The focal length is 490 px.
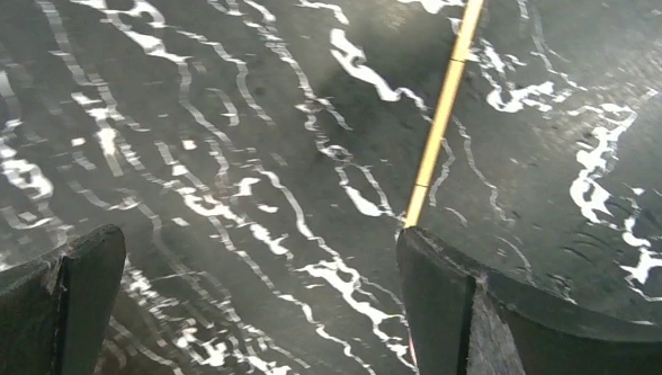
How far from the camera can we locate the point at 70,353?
0.348 feet

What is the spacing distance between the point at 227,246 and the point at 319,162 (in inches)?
3.71

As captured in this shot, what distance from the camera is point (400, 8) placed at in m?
0.268

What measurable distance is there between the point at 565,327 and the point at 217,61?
26.6cm

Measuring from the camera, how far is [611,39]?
0.255m

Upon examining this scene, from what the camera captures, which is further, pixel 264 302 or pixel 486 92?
pixel 264 302

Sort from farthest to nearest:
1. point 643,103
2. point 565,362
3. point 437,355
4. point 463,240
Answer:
point 463,240 → point 643,103 → point 437,355 → point 565,362

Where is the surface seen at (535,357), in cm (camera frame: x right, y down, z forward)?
(2.9, 2.5, 7.4)

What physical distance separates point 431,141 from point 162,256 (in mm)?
213

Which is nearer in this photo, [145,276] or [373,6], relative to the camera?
[373,6]

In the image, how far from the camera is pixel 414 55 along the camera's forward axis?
27.5 centimetres

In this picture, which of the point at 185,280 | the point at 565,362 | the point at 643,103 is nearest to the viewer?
the point at 565,362

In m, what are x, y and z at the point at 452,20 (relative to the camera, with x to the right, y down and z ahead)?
(0.064, -0.089, 0.265)

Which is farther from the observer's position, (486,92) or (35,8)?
(35,8)

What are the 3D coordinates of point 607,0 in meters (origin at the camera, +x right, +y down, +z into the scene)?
(0.134, -0.091, 0.249)

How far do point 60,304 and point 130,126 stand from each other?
24.9cm

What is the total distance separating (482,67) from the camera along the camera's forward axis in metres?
0.270

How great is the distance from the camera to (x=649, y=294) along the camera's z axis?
0.972ft

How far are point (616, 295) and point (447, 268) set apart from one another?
0.791 ft

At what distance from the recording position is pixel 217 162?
1.057ft

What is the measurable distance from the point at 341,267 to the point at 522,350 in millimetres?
255

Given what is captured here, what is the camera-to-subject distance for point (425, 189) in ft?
0.981

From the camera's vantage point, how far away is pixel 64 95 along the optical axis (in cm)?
32.8
